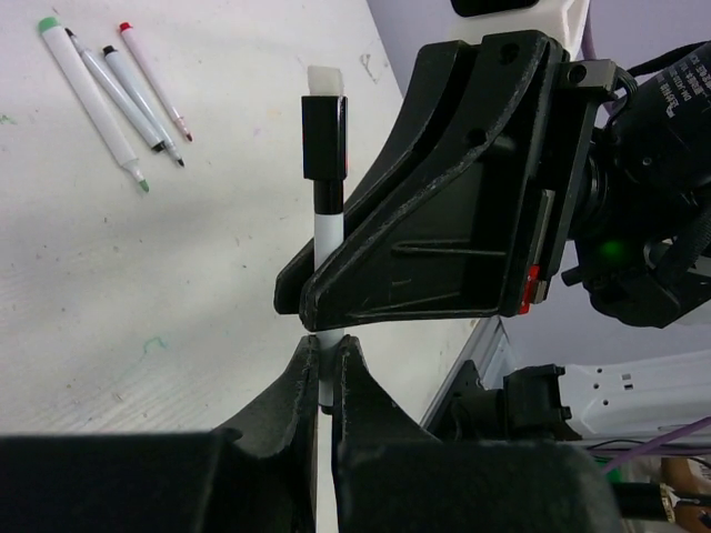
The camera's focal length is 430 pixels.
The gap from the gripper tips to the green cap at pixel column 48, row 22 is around 27.2 cm.
